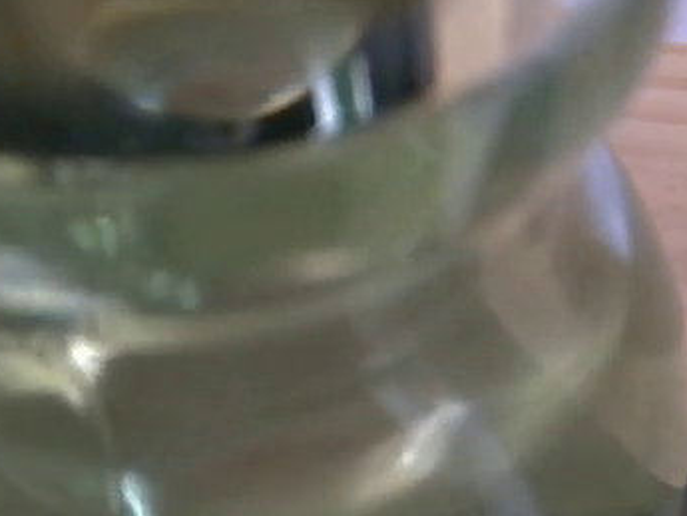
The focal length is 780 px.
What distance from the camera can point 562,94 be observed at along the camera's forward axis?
238mm

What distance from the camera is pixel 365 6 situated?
0.769ft

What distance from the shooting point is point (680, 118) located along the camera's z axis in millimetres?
231

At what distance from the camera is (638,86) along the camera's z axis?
23.8 centimetres

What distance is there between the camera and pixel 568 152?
22.6 centimetres

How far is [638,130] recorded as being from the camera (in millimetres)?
228

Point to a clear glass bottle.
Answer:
(277, 459)
